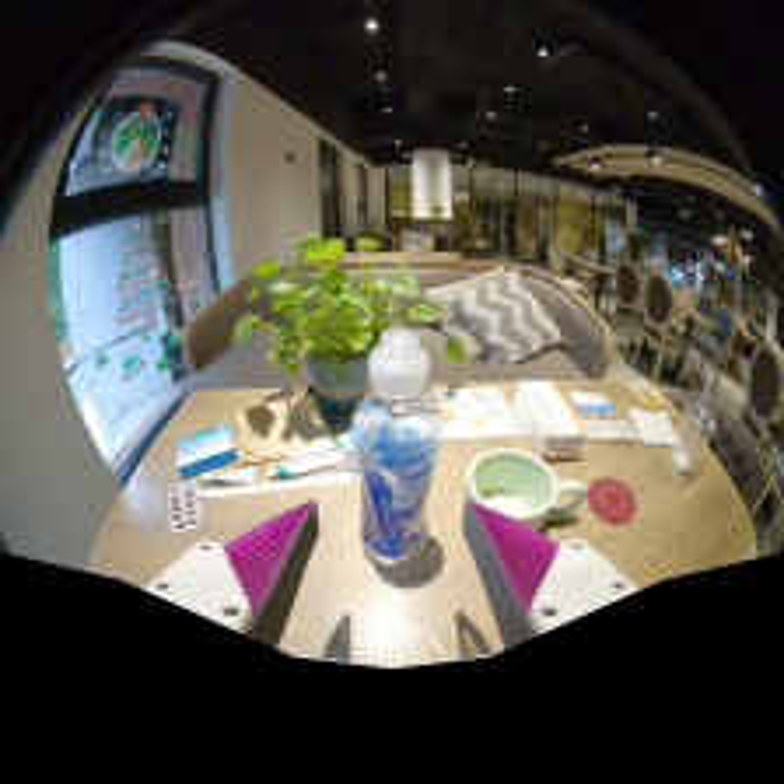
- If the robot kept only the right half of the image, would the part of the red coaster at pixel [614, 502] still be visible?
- Yes
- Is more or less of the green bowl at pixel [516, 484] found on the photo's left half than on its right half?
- Less
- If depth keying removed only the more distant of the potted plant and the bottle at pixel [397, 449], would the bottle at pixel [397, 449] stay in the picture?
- Yes
